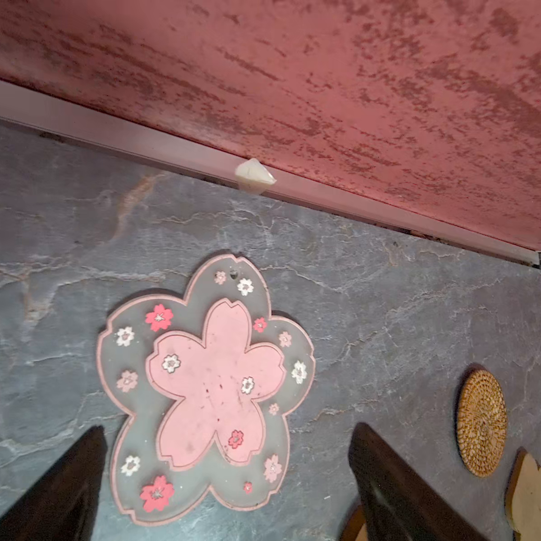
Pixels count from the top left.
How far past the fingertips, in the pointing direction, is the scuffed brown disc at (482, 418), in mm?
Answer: About 173 millimetres
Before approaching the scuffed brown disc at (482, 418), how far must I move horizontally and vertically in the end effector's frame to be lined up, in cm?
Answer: 28.9 centimetres right; 21.0 centimetres down
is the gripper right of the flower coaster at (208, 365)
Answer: Yes
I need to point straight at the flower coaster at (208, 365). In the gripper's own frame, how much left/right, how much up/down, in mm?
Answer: 12 millimetres left; 53 millimetres down
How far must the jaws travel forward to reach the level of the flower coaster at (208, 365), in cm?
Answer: About 8.6 centimetres
